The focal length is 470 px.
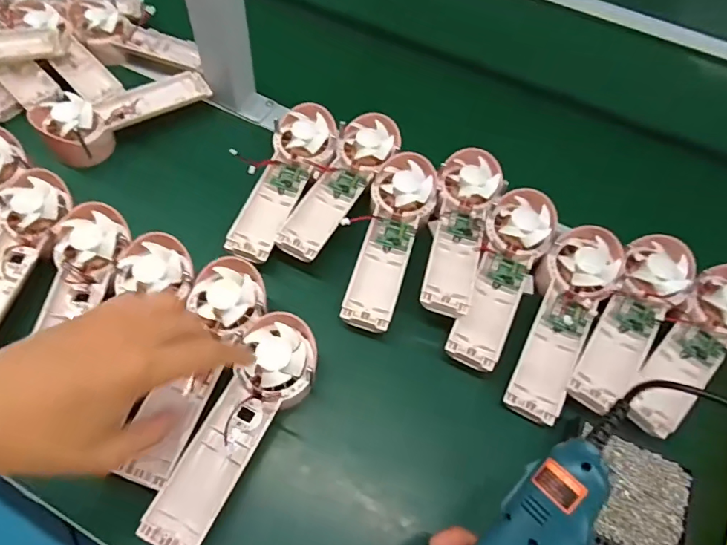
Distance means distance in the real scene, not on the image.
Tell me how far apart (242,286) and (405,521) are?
218 mm

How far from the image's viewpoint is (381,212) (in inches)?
18.08

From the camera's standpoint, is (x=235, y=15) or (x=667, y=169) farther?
(x=667, y=169)

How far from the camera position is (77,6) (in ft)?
1.755

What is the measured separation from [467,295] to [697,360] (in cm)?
19.8

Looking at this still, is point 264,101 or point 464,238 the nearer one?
point 464,238

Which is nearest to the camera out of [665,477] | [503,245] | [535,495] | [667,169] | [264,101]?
[535,495]

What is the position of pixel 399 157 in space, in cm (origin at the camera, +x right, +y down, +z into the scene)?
(3.5, -11.1, 45.7)

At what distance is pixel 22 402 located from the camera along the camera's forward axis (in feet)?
0.814

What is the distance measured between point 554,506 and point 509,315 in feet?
0.562

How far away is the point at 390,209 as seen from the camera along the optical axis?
0.456 m

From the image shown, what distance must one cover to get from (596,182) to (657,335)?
790mm

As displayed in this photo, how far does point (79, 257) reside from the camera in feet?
1.278

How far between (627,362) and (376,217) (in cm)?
24.4

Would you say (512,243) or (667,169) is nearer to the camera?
(512,243)

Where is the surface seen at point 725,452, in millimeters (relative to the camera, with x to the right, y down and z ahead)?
(274, 136, 368)

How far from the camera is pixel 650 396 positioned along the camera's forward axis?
0.390 m

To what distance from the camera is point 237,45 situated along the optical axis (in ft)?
1.611

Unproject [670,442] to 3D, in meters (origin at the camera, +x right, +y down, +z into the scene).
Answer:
(0.234, 0.130, 0.371)

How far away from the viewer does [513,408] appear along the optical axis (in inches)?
15.12

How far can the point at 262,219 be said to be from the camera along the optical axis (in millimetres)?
450

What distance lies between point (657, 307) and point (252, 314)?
13.71 inches

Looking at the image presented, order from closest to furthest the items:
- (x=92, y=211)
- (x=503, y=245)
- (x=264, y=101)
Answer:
(x=92, y=211) < (x=503, y=245) < (x=264, y=101)
